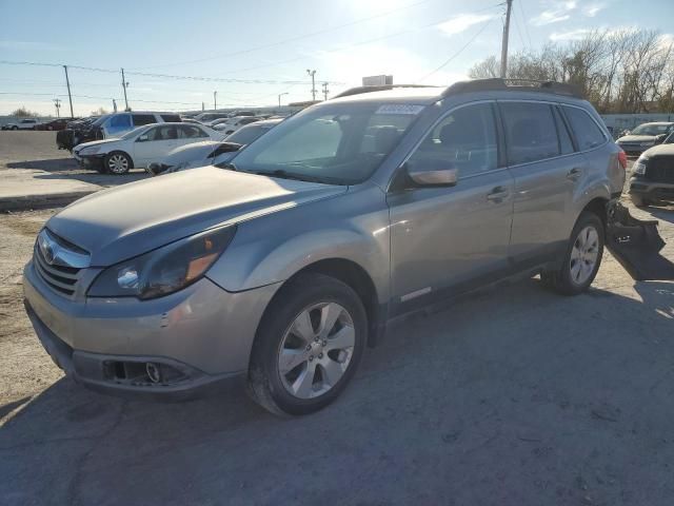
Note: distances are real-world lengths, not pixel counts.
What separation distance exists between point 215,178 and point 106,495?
196 centimetres

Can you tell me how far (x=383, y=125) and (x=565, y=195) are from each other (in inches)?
73.9

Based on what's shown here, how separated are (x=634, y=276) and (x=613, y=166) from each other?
1.13m

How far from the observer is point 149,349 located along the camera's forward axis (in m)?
2.33

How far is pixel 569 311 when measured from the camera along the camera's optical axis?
455 cm

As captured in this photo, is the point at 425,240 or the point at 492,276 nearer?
the point at 425,240

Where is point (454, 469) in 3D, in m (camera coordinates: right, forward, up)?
(0.57, 2.50, -1.05)

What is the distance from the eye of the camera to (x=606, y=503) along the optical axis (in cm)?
229

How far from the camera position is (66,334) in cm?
248

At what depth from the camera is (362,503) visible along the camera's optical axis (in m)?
2.29

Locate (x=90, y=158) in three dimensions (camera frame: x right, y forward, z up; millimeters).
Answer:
(-7868, 16422, 3003)

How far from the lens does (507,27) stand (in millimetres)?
33688

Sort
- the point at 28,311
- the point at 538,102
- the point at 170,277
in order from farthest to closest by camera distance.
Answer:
the point at 538,102, the point at 28,311, the point at 170,277

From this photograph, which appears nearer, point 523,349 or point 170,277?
point 170,277

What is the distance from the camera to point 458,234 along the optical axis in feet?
11.5

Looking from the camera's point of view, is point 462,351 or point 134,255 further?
point 462,351

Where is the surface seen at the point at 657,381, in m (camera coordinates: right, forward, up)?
(2.09, 3.36, -0.83)

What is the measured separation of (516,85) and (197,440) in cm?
353

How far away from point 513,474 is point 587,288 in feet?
10.3

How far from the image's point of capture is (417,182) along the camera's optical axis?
304 cm

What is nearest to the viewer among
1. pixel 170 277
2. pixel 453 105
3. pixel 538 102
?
pixel 170 277

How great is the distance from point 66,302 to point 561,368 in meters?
3.06

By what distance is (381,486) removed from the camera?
7.81ft
